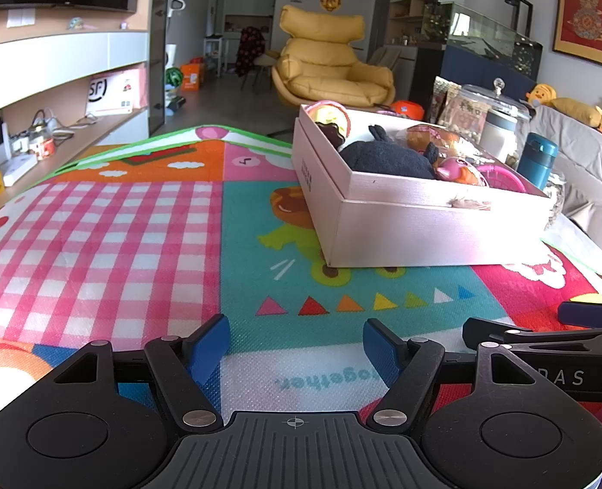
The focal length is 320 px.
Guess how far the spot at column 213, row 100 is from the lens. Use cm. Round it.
304 centimetres
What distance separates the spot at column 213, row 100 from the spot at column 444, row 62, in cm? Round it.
227 centimetres
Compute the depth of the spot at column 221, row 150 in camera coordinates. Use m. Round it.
0.37 metres
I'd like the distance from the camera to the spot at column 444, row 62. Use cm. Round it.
176 centimetres
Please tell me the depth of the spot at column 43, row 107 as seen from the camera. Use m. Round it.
1.07 metres
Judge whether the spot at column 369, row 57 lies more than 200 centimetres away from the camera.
yes
